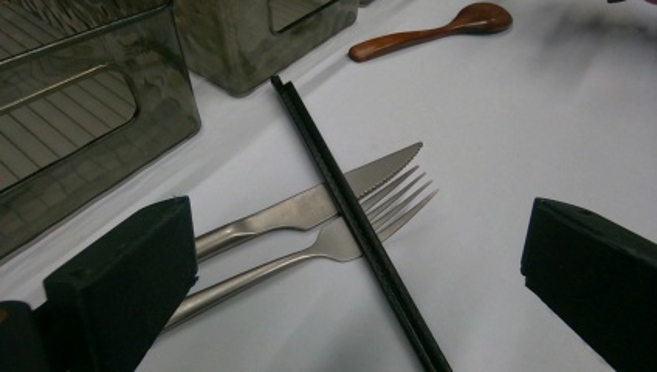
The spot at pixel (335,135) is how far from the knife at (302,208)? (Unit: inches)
2.4
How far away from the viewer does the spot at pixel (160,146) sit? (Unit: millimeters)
190
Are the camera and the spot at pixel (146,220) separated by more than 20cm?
No
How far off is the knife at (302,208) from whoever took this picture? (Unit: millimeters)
183
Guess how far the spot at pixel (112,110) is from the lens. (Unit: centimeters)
21.4
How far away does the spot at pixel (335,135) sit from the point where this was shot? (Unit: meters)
0.218
